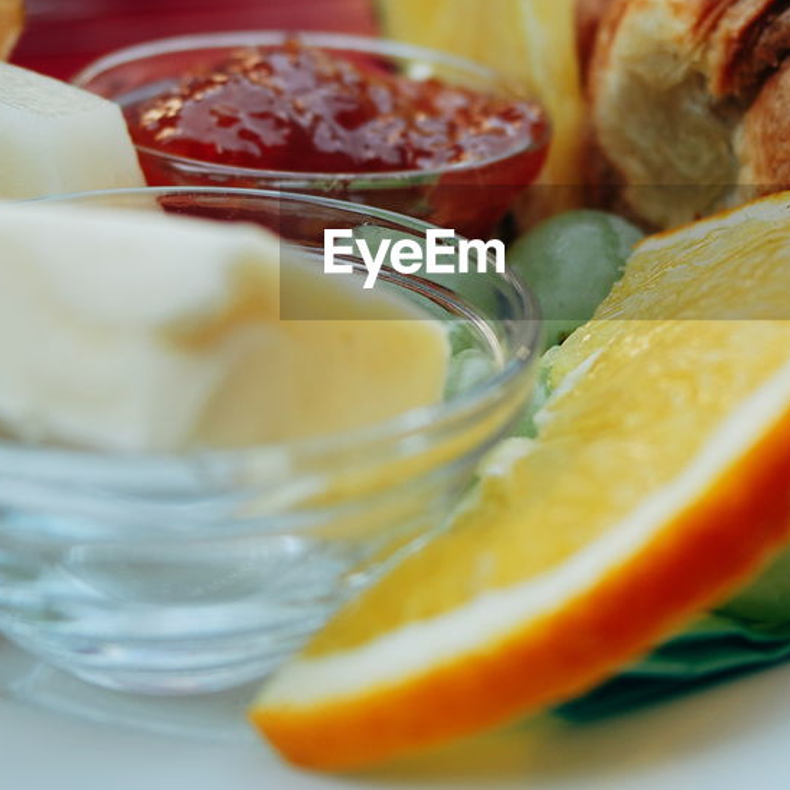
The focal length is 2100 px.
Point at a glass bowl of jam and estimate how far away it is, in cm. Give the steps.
Pixel: (327, 121)
Endpoints: (74, 81), (545, 150)
Apparent span = √((545 − 74)² + (150 − 81)²) = 476 px
Physical span ≈ 6.3 cm
Depth = focal length × physical span / apparent span = 2100 × 6.3 / 476 = 27.8 cm
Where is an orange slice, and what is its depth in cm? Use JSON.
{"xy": [627, 480], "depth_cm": 19.3}
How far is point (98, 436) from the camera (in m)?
0.17
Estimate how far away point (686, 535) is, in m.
0.19
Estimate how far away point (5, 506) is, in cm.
17.9
